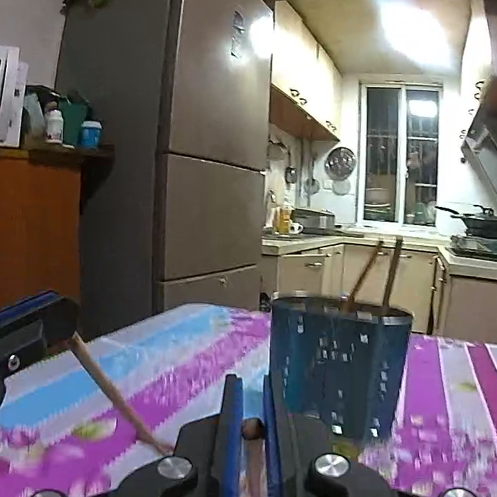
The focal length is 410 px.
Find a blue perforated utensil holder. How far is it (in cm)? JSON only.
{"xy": [338, 360], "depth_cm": 39.8}
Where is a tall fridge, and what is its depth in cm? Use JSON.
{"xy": [171, 73], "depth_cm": 99.6}
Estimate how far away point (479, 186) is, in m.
3.040
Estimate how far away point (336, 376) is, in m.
0.403
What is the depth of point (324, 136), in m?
3.430
